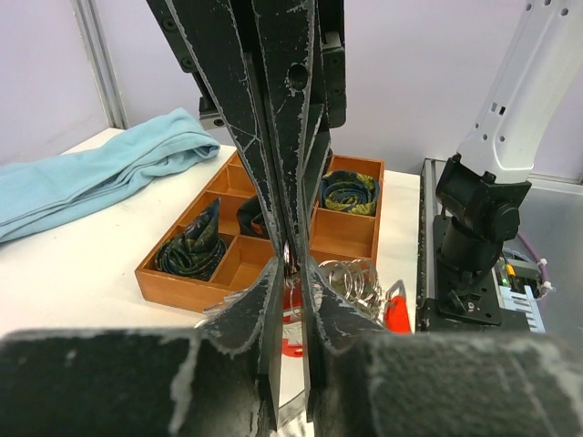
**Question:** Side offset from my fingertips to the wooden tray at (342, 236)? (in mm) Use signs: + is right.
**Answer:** +68

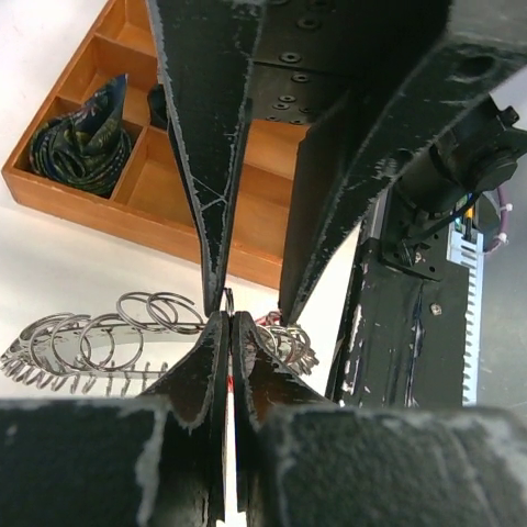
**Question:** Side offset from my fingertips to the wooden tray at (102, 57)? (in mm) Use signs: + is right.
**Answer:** -128

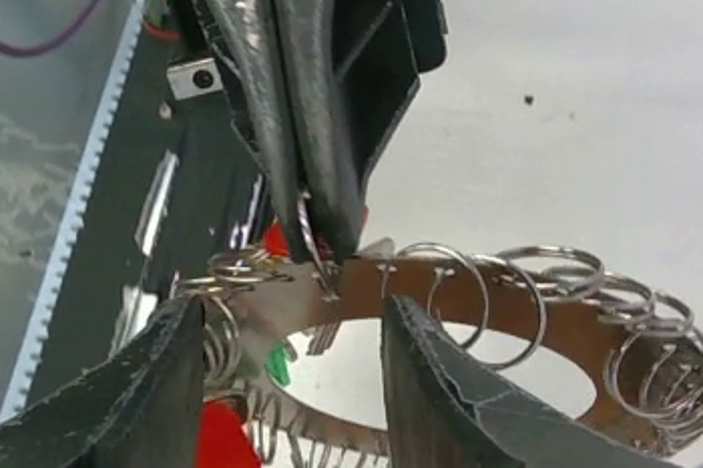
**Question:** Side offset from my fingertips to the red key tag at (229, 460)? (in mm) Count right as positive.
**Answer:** -17

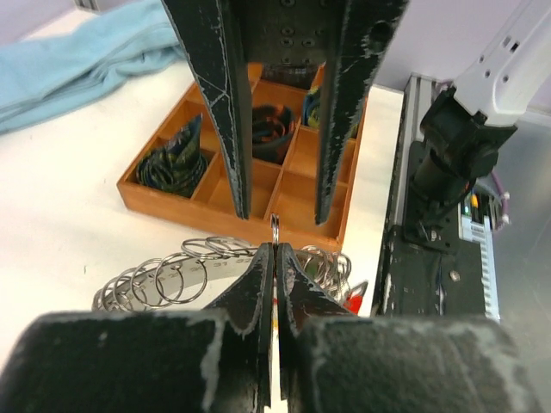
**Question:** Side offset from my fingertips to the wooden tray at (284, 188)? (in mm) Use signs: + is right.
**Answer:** +9

